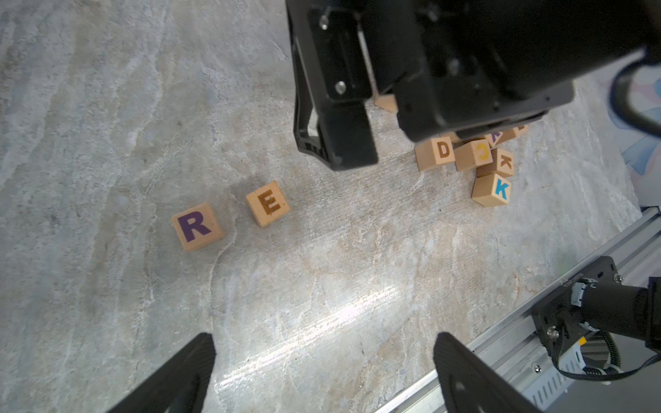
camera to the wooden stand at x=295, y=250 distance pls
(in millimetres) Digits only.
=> wooden stand not visible
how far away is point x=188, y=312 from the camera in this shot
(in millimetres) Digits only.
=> 206
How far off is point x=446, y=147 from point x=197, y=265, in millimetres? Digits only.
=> 293
